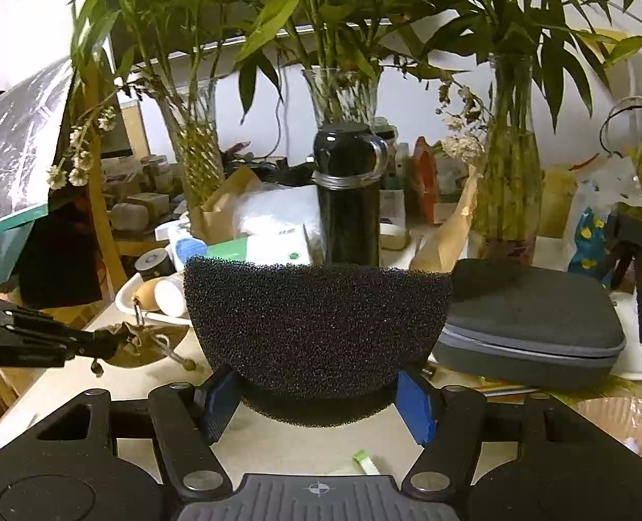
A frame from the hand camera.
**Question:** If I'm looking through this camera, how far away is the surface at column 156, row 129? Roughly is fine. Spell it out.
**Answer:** One hundred eighteen centimetres

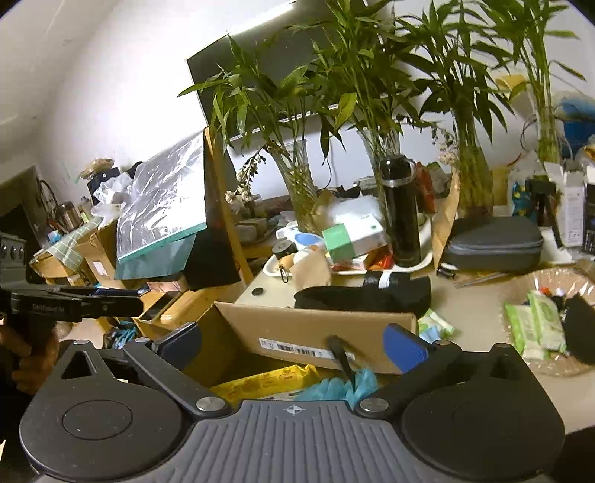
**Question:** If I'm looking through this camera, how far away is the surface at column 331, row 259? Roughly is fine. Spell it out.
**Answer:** Sixty-two centimetres

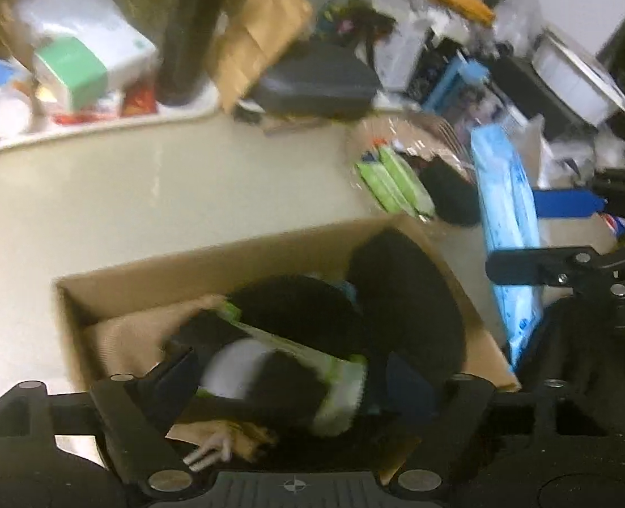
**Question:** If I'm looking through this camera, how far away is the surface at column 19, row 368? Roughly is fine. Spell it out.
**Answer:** Twenty-nine centimetres

